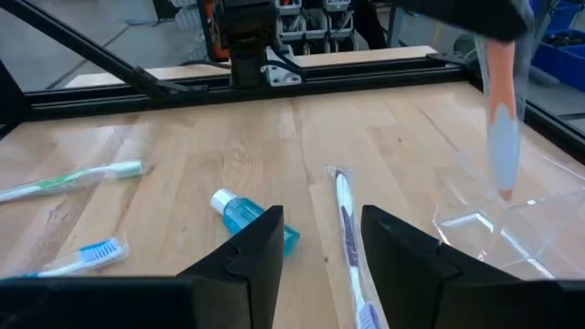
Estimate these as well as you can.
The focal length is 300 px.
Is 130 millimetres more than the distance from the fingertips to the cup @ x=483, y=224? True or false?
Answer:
False.
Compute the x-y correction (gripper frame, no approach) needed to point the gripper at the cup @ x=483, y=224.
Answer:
Right 161 millimetres; down 87 millimetres.
